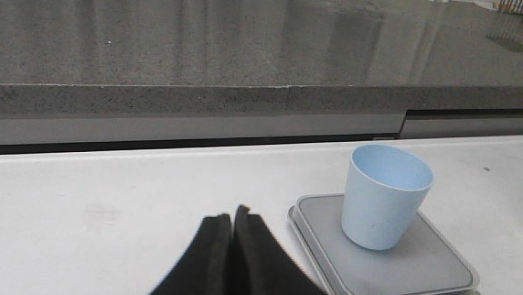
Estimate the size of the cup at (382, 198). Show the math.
Physical size ≈ 10.3 cm
Edges: (366, 247), (399, 148)
Size in the image = √((399 − 366)² + (247 − 148)²) = 104 px
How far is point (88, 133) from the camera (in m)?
0.590
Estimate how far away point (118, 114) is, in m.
0.576
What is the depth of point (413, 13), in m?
1.123
